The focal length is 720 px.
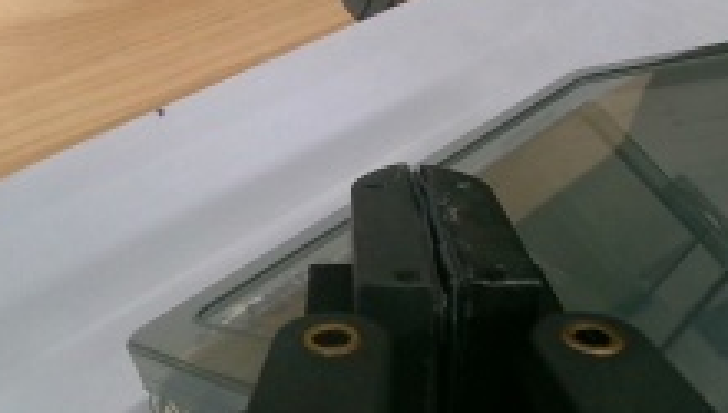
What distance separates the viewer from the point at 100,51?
11.41 inches

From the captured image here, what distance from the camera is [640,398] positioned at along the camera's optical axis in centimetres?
6.5

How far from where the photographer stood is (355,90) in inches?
11.71

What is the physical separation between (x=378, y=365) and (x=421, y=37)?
0.903ft

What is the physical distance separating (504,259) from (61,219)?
180mm

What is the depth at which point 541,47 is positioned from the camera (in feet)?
1.167

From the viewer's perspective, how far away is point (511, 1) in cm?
36.6

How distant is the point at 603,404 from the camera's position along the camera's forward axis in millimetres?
63

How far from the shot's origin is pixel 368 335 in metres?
0.076

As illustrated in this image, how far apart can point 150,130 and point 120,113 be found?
0.105 ft

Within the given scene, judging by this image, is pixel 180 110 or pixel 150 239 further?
pixel 180 110

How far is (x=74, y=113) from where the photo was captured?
0.270 m

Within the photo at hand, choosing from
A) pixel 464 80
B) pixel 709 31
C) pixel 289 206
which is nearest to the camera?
pixel 289 206

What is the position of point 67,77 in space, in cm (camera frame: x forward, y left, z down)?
(27.8, 11.6, -5.1)

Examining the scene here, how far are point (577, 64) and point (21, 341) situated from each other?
0.278m

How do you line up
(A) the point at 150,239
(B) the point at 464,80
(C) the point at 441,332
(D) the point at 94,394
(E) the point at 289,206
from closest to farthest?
1. (C) the point at 441,332
2. (D) the point at 94,394
3. (A) the point at 150,239
4. (E) the point at 289,206
5. (B) the point at 464,80

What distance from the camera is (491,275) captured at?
0.082 m

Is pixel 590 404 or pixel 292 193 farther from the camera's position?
pixel 292 193

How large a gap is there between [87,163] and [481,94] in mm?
172

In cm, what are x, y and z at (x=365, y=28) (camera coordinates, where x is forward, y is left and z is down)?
(31.9, 0.0, -7.9)

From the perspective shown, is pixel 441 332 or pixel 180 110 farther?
pixel 180 110

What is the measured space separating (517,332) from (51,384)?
0.533ft

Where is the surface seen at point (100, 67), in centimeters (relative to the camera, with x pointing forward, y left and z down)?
(28.6, 10.6, -5.6)
